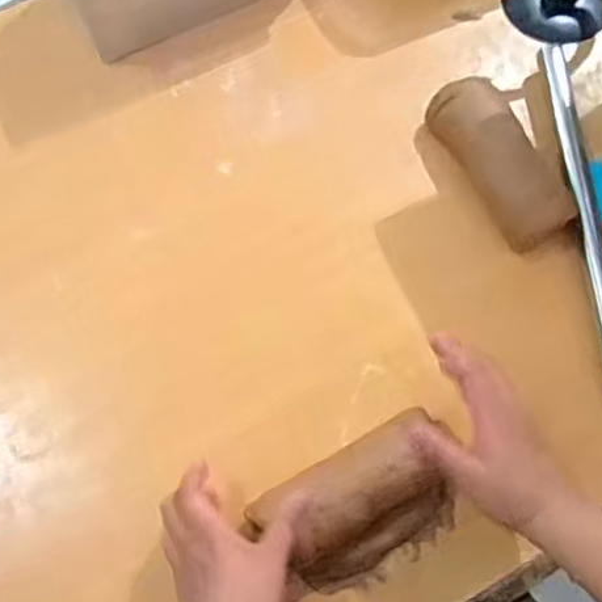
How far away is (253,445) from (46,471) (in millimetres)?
171

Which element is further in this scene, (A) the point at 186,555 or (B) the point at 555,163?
(B) the point at 555,163

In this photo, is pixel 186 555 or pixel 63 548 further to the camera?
pixel 63 548

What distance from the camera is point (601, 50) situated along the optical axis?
0.745 meters

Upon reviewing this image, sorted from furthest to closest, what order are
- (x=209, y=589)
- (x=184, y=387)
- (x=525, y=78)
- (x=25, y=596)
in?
(x=525, y=78) > (x=184, y=387) > (x=25, y=596) > (x=209, y=589)

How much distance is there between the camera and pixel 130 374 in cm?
65.4

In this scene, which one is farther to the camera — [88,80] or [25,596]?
[88,80]

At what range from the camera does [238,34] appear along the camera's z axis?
0.754 m

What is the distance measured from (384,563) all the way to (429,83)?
43.8 centimetres

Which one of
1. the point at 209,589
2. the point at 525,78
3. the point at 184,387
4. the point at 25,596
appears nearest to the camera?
the point at 209,589

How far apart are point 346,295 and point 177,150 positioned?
0.213 m

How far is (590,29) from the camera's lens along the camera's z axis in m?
0.761

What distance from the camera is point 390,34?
78.3 centimetres

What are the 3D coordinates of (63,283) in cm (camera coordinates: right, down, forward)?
(-21.0, -1.4, 67.0)

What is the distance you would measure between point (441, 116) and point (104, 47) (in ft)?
1.071

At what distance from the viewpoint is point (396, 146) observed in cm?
71.0

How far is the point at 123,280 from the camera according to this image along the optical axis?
68.1cm

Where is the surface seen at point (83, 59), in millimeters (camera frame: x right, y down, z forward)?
(-214, -235, 753)

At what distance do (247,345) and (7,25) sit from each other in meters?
0.411

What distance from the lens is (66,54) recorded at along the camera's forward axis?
2.475ft

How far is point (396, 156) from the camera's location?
2.319 feet

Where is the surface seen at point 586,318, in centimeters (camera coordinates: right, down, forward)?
(23.5, 1.5, 64.2)

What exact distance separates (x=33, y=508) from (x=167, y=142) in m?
0.350
